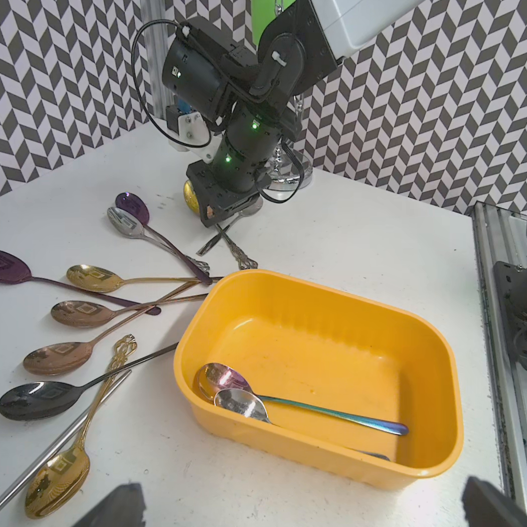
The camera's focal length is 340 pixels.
<question>Robot, is the black spoon seen at (38, 399) under 400mm from your finger tips?</question>
<answer>yes</answer>
<question>Distance between end-effector fingertips and the storage box seen at (322, 347)? No need to be exact.</question>
<answer>291mm</answer>
<question>How far are you from the gold spoon seen at (58, 481)? Measure from the fingertips. No need to be exact.</question>
<answer>239mm</answer>
